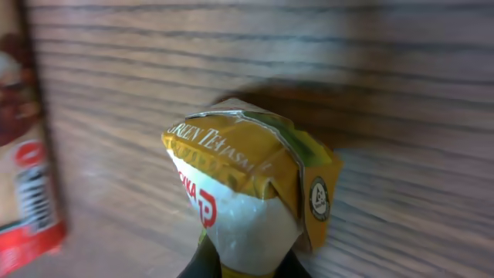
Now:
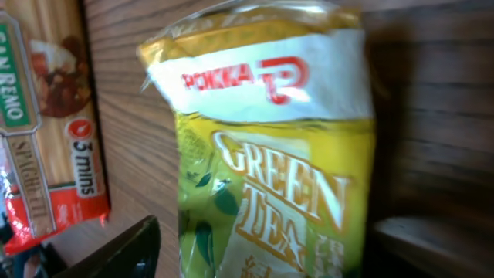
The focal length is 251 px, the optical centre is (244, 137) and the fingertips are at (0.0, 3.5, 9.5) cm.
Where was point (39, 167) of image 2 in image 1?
out of view
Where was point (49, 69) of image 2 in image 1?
out of view
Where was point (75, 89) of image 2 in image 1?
[18, 105]
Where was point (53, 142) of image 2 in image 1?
out of view
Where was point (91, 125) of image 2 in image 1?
[43, 147]
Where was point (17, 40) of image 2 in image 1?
out of view
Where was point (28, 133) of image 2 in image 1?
out of view
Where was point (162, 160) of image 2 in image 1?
[167, 190]
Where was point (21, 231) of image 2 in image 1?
out of view
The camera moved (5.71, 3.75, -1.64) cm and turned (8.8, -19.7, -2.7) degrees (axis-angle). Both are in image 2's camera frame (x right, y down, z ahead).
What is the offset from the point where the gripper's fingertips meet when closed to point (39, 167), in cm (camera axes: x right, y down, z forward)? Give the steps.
In image 1: out of view, so can't triangulate
Depth: about 18.9 cm
Right of the camera: about -15.6 cm
Down from the camera: about 2.2 cm
From the fingertips = (right, down, depth) - fingertips = (-15.6, 2.2, 18.9) - (0.0, 3.5, 9.5) = (-15.6, -1.3, 9.4) cm
Between the fingers? no
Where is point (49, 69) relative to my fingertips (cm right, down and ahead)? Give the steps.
In image 1: out of view, so can't triangulate
Depth: about 16.9 cm
Right of the camera: about -13.3 cm
Down from the camera: about -4.6 cm
From the fingertips = (right, down, depth) - fingertips = (-13.3, -4.6, 16.9) - (0.0, 3.5, 9.5) = (-13.3, -8.1, 7.4) cm
Between the fingers? no
